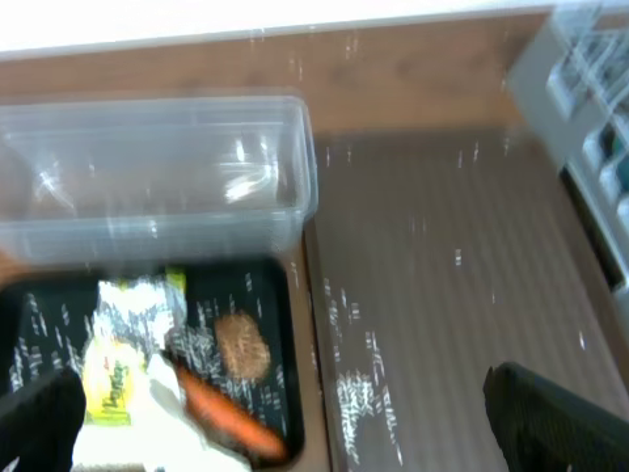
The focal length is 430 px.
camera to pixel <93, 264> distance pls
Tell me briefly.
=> Close to 41.8 centimetres.
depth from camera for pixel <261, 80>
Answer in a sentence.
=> It's about 55.4 centimetres away.
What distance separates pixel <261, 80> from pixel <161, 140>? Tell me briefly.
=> Looks like 17.7 centimetres.
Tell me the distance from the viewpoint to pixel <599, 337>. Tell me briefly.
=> Estimated at 43.6 centimetres.
